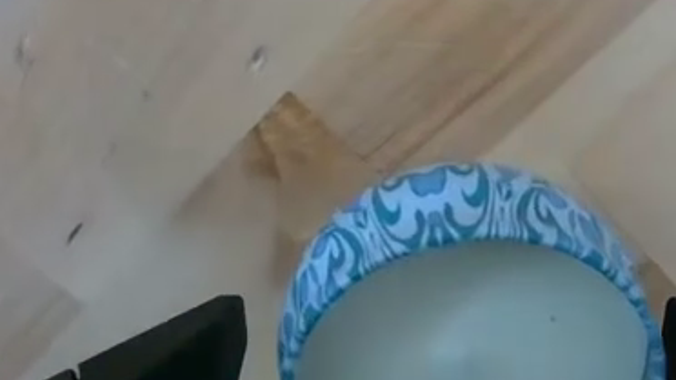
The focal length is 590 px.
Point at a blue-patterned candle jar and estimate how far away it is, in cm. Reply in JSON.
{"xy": [475, 360], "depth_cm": 9.6}
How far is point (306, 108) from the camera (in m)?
0.105
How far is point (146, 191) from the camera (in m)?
0.110
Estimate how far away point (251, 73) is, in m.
0.102
